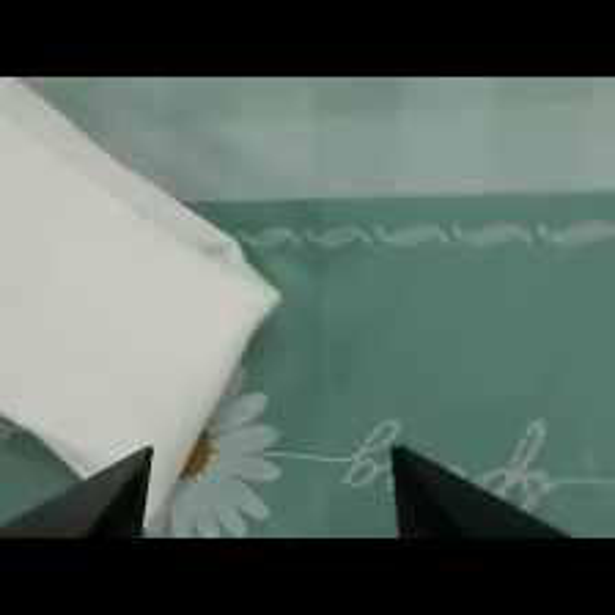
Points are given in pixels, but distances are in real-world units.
Prompt: Give an estimate of the distance between pixel (253, 188) and pixel (498, 520).
Response: 23.7 cm

Prompt: How far is pixel (498, 520) from me, looking through this camera?
Response: 14.0 cm

Prompt: Need depth of pixel (286, 421) from the camera.
Response: 34.8 cm

